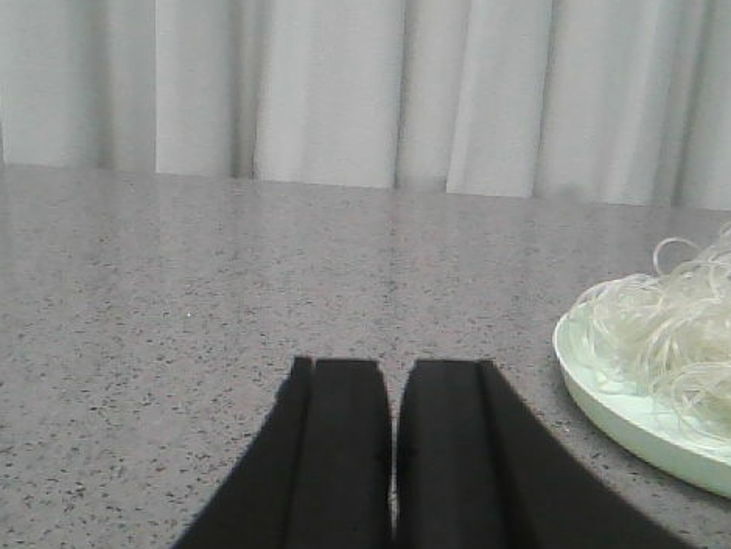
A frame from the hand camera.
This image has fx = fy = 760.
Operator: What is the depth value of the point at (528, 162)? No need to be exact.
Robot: 71 cm
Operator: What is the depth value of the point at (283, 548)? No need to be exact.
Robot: 8 cm
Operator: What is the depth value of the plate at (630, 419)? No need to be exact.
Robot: 29 cm
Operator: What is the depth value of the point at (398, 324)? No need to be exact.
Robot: 42 cm
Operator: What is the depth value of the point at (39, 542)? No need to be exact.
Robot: 25 cm
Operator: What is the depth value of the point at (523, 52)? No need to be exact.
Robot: 67 cm
